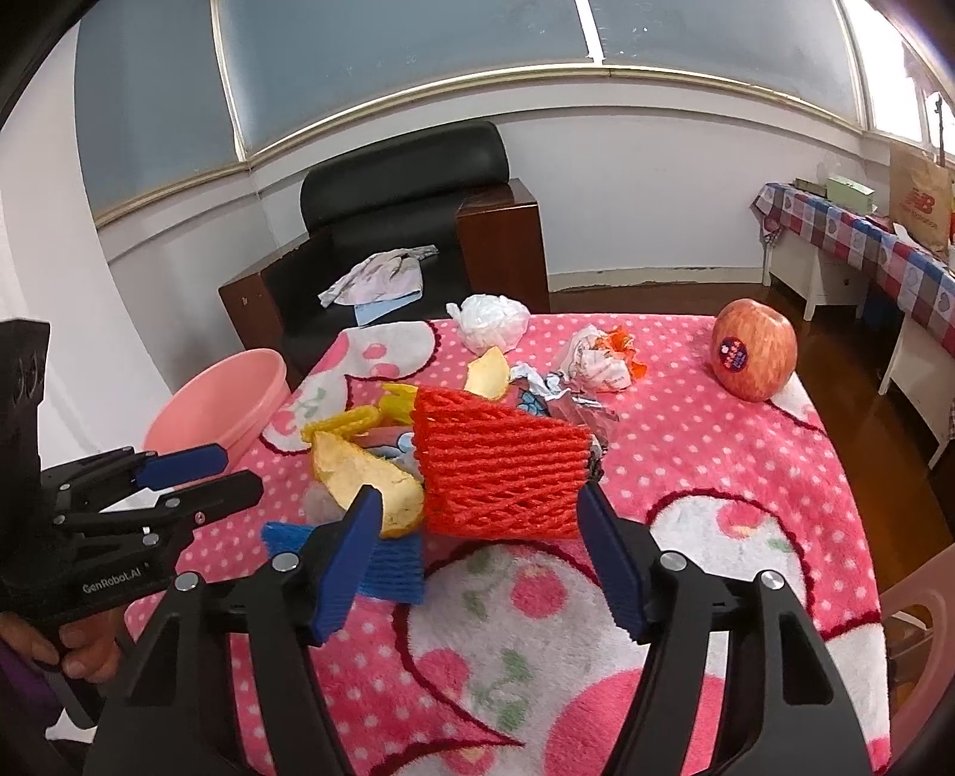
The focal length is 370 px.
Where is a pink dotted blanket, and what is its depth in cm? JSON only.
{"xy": [717, 478], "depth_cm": 20.4}
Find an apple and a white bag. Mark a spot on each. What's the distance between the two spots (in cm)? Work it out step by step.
Apple: at (755, 357), depth ≈ 21.7 cm
White bag: at (493, 323), depth ≈ 32.6 cm
Gap in the image plane ≈ 19.7 cm
Depth gap = 32.6 - 21.7 = 10.9 cm
Total distance = √(gap in the image plane² + depth gap²) = √(19.7² + 10.9²) = 22.5 cm
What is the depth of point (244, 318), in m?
0.902
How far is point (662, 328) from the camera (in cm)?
33.0
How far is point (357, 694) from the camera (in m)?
0.137
